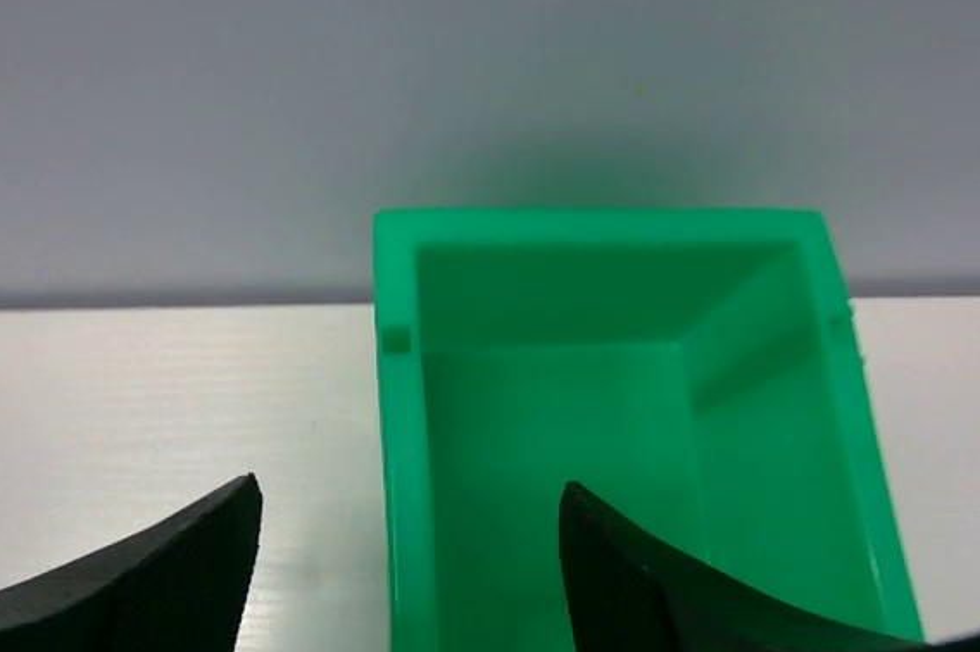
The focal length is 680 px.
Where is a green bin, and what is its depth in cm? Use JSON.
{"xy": [780, 407], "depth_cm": 18.6}
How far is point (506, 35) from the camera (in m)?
0.141
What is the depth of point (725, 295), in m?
0.200
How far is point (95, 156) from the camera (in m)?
0.170
